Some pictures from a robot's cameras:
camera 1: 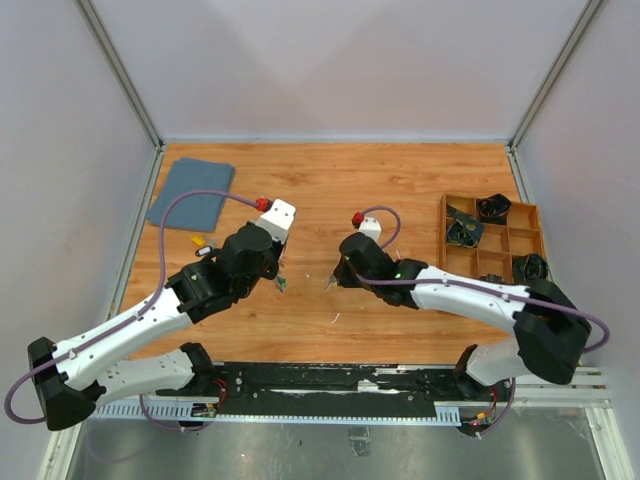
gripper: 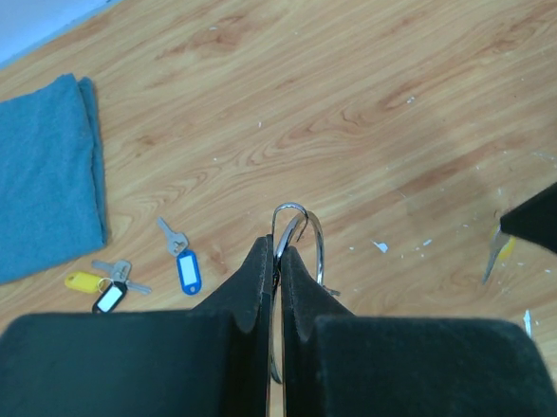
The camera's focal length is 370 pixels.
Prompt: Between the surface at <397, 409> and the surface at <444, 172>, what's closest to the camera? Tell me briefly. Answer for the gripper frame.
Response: Looks like the surface at <397, 409>.

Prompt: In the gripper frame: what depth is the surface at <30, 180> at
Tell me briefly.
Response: Depth: 46.3 cm.

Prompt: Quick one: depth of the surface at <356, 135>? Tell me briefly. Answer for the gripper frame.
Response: That's 39.4 cm.

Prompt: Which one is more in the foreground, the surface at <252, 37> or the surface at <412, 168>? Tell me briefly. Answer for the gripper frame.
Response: The surface at <412, 168>.

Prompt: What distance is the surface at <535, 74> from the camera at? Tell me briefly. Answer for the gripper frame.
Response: 36.6 cm, roughly.

